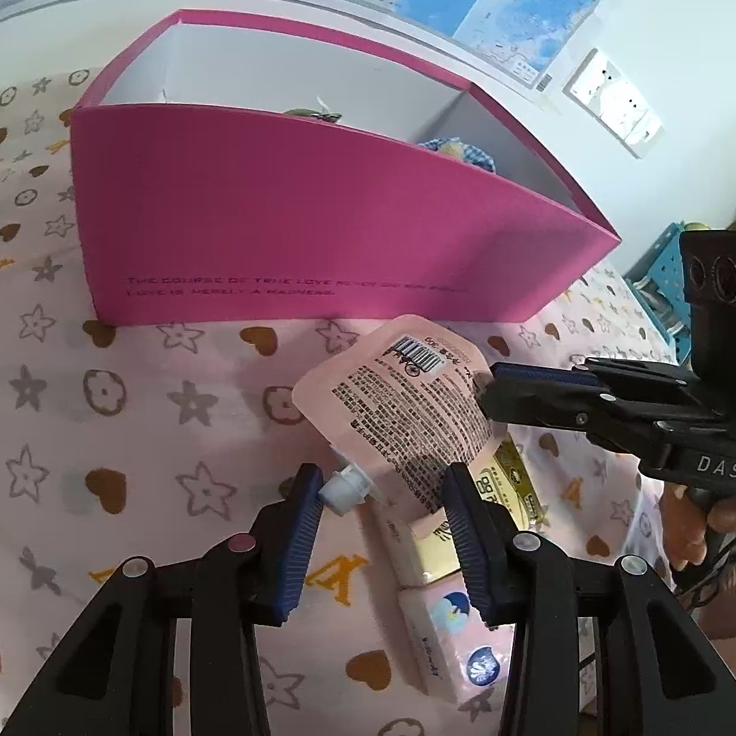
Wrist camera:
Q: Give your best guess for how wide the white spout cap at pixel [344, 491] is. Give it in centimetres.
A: 1.6 cm.
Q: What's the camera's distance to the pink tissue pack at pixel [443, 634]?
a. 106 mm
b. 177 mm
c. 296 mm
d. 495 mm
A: a
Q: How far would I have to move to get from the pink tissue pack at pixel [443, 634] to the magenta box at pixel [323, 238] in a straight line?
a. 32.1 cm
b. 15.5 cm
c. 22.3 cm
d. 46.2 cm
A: b
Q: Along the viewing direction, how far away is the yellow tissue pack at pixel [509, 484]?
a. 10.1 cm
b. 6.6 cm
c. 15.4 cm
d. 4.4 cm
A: c
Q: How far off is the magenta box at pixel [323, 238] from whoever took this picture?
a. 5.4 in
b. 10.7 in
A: a
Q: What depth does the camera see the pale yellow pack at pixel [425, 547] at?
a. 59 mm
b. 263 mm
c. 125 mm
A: c
